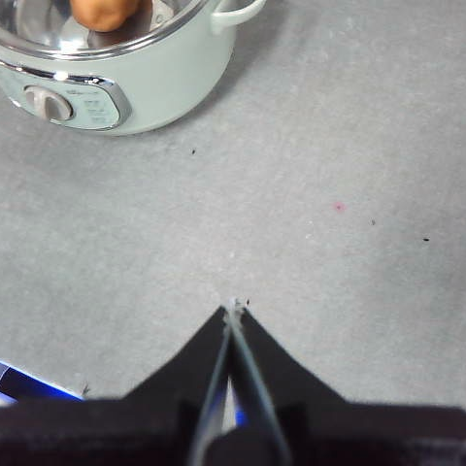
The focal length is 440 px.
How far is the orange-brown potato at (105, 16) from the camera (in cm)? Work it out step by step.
Real span ≈ 4.9 cm
Opposite edges: (74, 16), (130, 16)
Span in the image = 130 - 74 = 56 px
Distance = focal length · real span / span in the image = 440 · 4.9 / 56 = 38.5 cm
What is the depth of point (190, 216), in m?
0.438
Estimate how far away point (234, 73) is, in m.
0.485
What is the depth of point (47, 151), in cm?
45.4
